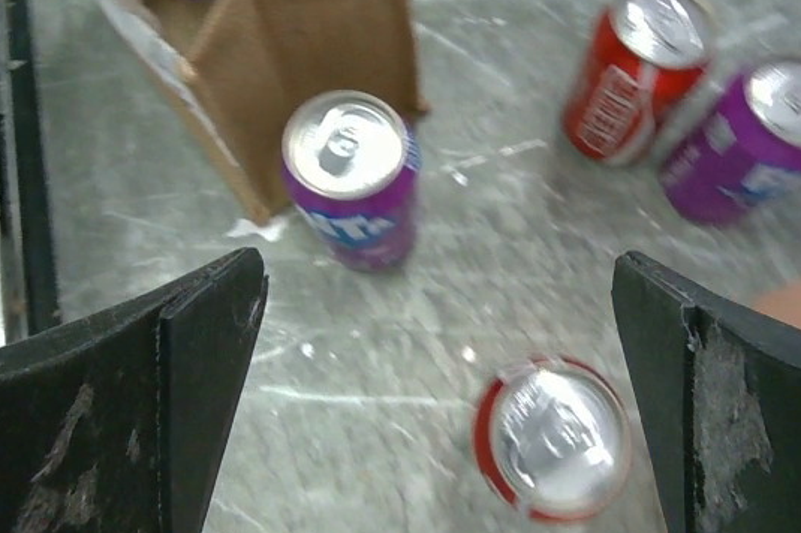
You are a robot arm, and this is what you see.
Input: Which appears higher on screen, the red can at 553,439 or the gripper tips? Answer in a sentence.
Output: The gripper tips are higher in the photo.
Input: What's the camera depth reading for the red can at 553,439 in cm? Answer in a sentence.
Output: It's 22.6 cm away.
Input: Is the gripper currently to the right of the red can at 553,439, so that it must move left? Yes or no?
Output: no
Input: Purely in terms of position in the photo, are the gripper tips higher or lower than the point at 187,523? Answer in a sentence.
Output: In the photo, the gripper tips appear higher than the point at 187,523.
